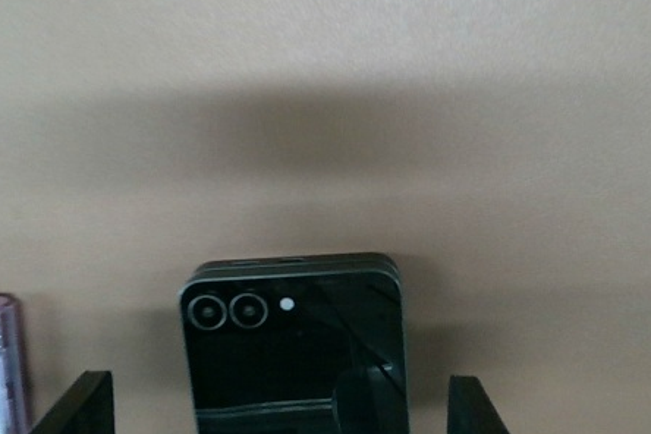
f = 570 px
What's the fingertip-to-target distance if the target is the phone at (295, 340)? 0.7 inches
